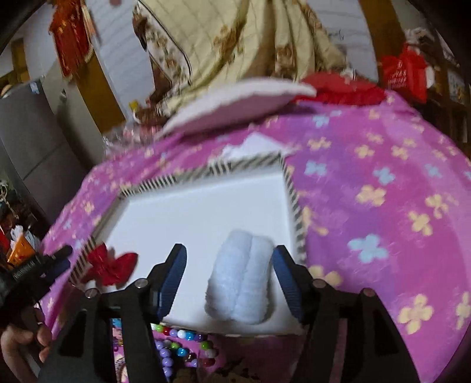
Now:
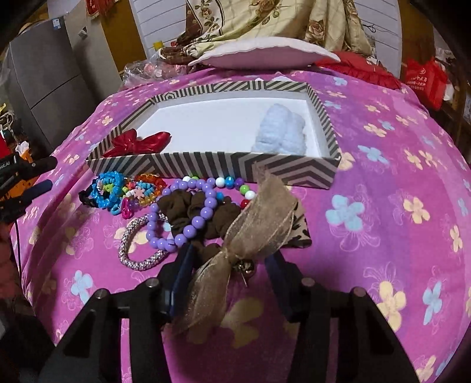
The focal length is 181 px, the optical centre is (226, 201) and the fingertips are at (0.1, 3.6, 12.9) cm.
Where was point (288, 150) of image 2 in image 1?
[242, 318]
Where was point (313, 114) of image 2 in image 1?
[289, 205]
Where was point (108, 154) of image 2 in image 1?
[85, 279]
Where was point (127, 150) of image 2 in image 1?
[100, 274]
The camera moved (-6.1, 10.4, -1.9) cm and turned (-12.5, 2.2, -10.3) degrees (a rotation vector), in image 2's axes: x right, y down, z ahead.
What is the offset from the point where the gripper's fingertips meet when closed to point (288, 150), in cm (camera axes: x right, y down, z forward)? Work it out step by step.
Match in image 1: (242, 318)
Lens distortion: too large to triangulate
Depth by eye ≈ 14.8 cm
Right of the camera ≈ 5.4 cm
Down from the camera ≈ -4.5 cm
Offset = (right, down, depth) - fingertips = (5.4, -4.5, 14.8) - (0.1, 3.6, 12.9) = (5.3, -8.1, 1.9) cm
Between the fingers? no
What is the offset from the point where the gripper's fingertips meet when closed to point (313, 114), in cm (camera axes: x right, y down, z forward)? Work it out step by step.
Match in image 1: (289, 205)
Lens distortion: too large to triangulate
Depth by eye ≈ 22.5 cm
Right of the camera ≈ 12.9 cm
Down from the camera ≈ -13.1 cm
Offset = (right, down, depth) - fingertips = (12.9, -13.1, 22.5) - (0.1, 3.6, 12.9) = (12.8, -16.7, 9.6) cm
Between the fingers? no
